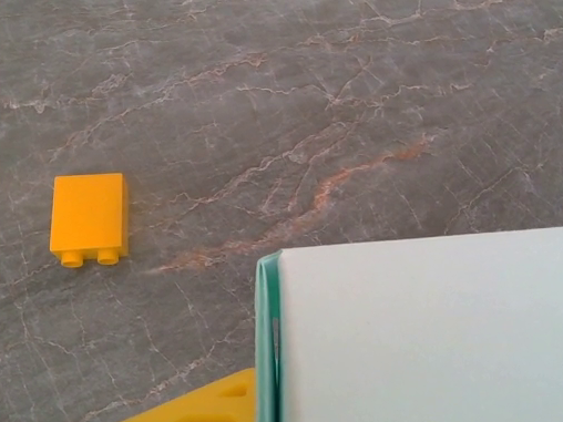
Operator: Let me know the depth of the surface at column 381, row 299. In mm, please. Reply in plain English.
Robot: The surface at column 381, row 299 lies at roughly 57 millimetres from the camera.
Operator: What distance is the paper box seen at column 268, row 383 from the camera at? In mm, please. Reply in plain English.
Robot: The paper box seen at column 268, row 383 appears at a camera distance of 55 millimetres.
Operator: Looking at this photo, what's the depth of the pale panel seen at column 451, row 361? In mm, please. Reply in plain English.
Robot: The z-distance from the camera to the pale panel seen at column 451, row 361 is 51 millimetres.
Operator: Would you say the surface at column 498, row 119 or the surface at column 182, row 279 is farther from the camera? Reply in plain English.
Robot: Of the surface at column 498, row 119 and the surface at column 182, row 279, the one sitting further away is the surface at column 498, row 119.
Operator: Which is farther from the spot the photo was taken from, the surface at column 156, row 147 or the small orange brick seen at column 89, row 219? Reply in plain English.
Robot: Looking at the surface at column 156, row 147 and the small orange brick seen at column 89, row 219, the one further back is the surface at column 156, row 147.
